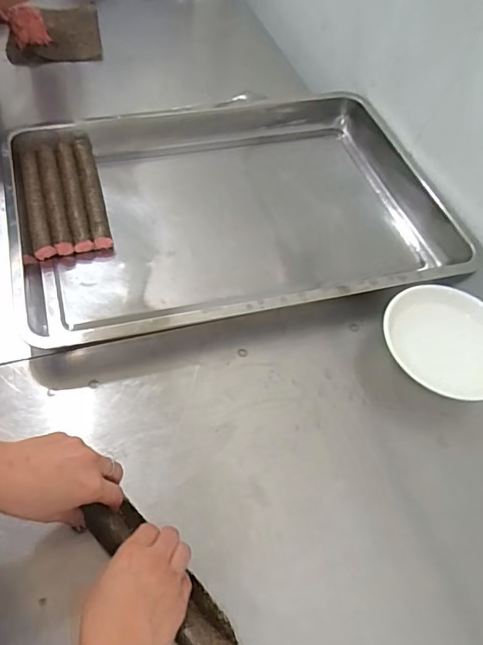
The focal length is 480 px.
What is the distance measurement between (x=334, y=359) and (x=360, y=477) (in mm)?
137

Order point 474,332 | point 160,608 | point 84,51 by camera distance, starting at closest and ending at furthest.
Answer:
point 160,608 → point 474,332 → point 84,51

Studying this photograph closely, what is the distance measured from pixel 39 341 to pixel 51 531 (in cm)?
18.9

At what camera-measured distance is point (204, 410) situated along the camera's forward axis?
0.532 m

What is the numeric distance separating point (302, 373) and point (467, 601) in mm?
260

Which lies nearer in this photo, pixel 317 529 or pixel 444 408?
pixel 317 529

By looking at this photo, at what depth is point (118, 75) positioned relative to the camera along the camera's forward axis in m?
0.873

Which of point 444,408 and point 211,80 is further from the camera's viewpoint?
point 211,80

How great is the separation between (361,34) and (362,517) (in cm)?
74.5

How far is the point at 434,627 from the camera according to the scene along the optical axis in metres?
0.468

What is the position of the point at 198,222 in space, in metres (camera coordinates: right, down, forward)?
(-0.065, -0.143, 0.684)

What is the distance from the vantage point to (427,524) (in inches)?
20.44

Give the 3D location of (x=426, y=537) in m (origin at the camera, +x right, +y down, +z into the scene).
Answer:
(0.178, 0.213, 0.512)

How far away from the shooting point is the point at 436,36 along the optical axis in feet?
2.226

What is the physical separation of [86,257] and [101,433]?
24.7cm

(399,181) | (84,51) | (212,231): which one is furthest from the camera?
(84,51)

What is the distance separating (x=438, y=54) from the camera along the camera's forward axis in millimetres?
679

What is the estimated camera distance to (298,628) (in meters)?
0.444

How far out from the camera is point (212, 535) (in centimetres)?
46.7

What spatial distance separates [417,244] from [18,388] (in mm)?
563

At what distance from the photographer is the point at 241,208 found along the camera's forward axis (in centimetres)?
70.6

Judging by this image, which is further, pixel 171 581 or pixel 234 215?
pixel 234 215

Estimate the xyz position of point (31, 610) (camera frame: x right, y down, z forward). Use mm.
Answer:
(-186, 253, 405)
